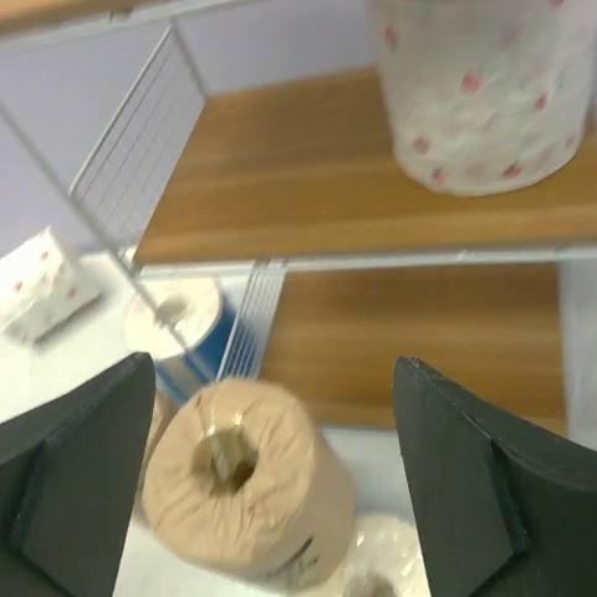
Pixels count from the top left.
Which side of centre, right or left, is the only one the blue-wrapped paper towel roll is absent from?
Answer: Right
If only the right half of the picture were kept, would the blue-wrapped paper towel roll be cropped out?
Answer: Yes
